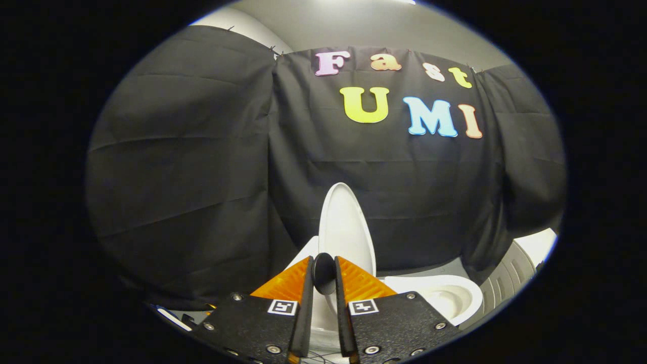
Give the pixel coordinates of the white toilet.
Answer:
[450,298]

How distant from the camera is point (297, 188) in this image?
100.6cm

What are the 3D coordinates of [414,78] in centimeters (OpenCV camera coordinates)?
(61.6, -90.7, 80.5)

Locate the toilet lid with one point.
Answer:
(345,227)

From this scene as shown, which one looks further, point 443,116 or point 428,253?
point 428,253

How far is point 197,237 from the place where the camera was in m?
0.518

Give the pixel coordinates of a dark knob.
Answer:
[324, 278]

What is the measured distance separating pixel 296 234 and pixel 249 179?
21.31 inches

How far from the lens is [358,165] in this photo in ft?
3.146

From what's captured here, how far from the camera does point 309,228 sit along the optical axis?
1064mm

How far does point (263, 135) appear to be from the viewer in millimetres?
915

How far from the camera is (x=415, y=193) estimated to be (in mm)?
934

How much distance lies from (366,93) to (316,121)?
1.307ft

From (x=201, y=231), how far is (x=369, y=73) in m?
1.449

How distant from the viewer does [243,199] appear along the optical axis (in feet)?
2.587

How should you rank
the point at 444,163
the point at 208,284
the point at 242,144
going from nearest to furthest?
the point at 208,284, the point at 242,144, the point at 444,163

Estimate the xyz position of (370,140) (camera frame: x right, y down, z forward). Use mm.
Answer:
(246, -331, 927)

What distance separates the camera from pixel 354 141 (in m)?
0.940

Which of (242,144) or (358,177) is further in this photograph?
(358,177)

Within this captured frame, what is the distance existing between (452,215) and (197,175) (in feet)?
4.942
